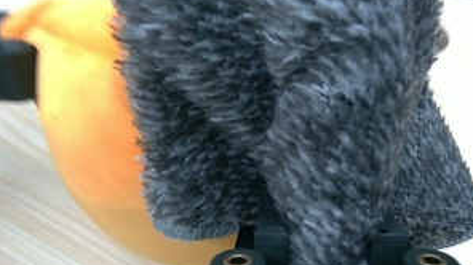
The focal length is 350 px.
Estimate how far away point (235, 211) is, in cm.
10.5
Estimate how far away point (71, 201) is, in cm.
22.7
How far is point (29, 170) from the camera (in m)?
0.24
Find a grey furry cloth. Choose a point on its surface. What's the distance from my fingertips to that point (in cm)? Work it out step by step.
Where the fingertips would meet: at (312, 203), depth ≈ 11.2 cm
Grey furry cloth: at (282, 101), depth ≈ 7.1 cm
Forward = object depth - fingertip depth = 7.1 - 11.2 = -4.1 cm
Right of the fingertips ≈ -1.0 cm
Down from the fingertips ≈ -2.3 cm
Total distance = sqrt(forward^2 + right^2 + down^2) = sqrt((-4.1)^2 + (-1.0)^2 + (-2.3)^2) = 4.8 cm
